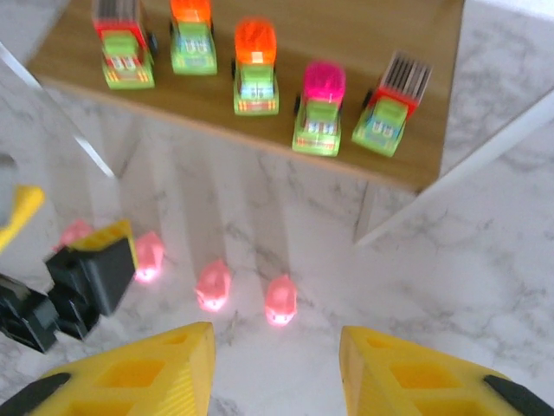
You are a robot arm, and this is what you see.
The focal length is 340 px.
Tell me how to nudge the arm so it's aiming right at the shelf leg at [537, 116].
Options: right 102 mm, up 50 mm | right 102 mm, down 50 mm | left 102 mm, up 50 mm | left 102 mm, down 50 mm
right 102 mm, up 50 mm
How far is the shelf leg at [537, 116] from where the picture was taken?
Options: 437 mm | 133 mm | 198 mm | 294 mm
133 mm
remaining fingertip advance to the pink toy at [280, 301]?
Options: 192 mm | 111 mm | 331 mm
192 mm
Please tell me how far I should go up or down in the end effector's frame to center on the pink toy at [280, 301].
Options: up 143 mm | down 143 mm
down 143 mm
